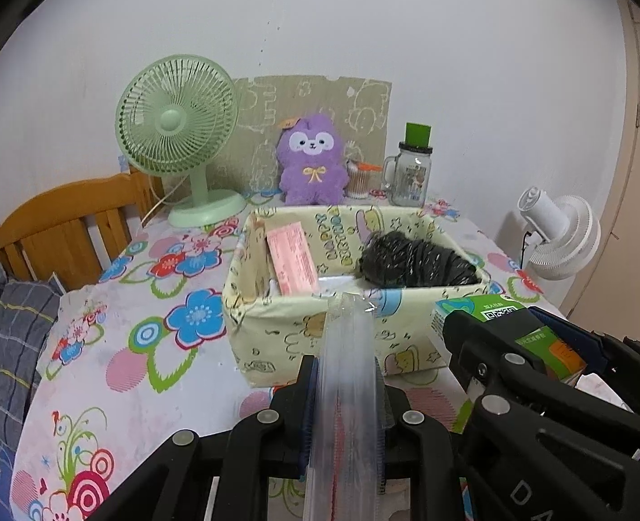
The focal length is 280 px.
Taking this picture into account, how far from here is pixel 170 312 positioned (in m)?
0.298

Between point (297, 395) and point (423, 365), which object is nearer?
point (297, 395)

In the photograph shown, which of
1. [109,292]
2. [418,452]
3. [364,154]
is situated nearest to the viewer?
[418,452]

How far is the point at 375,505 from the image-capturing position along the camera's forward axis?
51 millimetres

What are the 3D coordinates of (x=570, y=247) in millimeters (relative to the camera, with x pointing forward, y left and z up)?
(531, -679, 60)

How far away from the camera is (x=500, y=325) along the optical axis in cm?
10.4

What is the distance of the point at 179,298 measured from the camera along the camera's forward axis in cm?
32.0

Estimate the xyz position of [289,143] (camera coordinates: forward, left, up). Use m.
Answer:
(0.544, 0.066, 0.245)

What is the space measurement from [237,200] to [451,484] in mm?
585

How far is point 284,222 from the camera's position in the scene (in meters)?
0.296

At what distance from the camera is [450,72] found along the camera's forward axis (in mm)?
534

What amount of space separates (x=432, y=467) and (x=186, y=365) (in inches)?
9.82

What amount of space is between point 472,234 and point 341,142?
0.338 meters

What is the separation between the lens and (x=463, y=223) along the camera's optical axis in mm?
535

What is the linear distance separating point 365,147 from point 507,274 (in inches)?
17.39

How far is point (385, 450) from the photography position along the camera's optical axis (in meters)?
0.062

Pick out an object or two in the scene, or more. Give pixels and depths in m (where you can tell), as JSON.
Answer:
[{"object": "fabric bin", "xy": [289, 333], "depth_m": 0.177}, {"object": "flowered tablecloth", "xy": [121, 337], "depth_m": 0.258}, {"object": "clear plastic bag", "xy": [346, 382]}, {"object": "pink packet", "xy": [290, 259], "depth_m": 0.284}]

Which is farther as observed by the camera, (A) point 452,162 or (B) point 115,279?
(A) point 452,162
